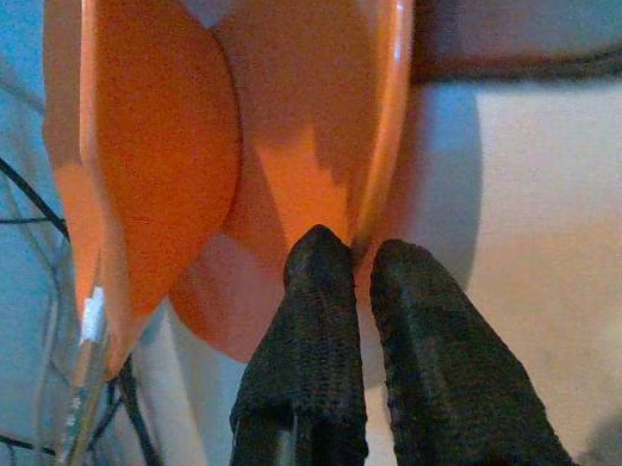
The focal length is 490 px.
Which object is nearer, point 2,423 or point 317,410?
point 317,410

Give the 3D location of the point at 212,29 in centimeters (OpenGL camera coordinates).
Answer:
(-3.7, 7.7, -18.0)

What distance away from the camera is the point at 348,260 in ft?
0.312

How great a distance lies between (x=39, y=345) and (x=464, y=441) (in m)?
0.515

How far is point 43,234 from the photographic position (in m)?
0.451

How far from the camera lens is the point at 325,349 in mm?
66

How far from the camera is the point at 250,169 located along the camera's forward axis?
0.554 ft

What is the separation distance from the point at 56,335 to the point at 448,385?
50.6 centimetres

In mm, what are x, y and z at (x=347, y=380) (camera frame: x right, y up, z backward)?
(5, -19, -63)

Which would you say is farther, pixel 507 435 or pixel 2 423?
pixel 2 423

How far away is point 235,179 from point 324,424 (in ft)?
0.408

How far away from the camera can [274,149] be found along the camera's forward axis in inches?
6.18

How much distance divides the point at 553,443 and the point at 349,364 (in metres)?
0.026

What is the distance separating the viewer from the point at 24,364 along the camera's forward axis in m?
0.477

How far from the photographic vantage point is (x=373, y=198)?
9.0cm

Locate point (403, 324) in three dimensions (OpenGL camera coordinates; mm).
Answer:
(14, -14, -72)

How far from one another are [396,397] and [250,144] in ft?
0.390

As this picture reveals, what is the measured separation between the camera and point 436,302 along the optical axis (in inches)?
2.86

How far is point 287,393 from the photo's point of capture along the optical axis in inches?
2.36
